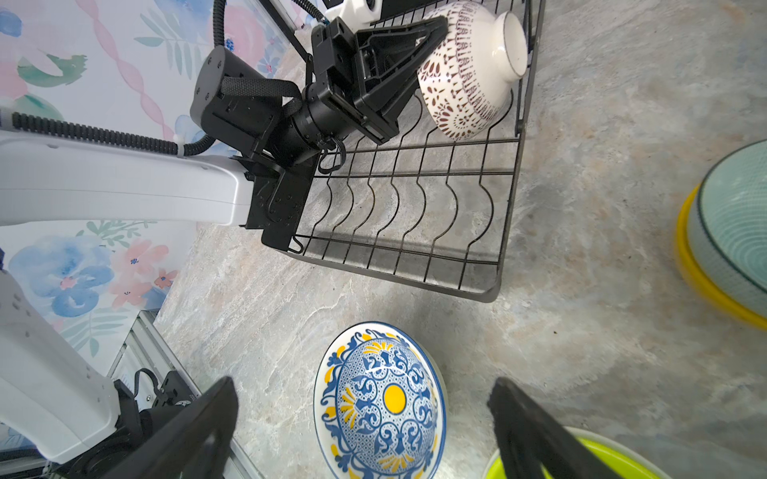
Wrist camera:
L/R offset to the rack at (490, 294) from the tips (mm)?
right: 124
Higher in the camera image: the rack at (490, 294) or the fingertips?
the rack at (490, 294)
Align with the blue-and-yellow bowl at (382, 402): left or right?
right
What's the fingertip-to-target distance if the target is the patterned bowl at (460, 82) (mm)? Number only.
224
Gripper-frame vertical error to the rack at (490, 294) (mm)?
down: 81
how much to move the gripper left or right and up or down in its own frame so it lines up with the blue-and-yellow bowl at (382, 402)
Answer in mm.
right: 14, down: 162
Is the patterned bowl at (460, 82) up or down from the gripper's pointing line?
up
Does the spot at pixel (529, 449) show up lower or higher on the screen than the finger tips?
lower
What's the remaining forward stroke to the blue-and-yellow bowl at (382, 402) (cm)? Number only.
10.6
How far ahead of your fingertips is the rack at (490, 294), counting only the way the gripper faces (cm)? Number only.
16.0
